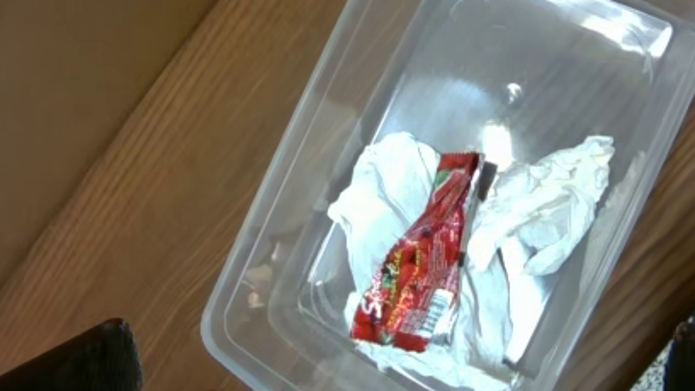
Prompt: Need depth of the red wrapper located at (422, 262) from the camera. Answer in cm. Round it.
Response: 35 centimetres

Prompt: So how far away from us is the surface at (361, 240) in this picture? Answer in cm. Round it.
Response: 39 centimetres

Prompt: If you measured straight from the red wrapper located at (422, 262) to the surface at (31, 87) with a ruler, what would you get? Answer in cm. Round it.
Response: 30 centimetres

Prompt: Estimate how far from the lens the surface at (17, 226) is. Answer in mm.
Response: 502 millimetres

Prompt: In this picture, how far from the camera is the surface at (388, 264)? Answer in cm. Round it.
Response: 35 centimetres

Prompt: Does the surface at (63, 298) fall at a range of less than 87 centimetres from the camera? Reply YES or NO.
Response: YES

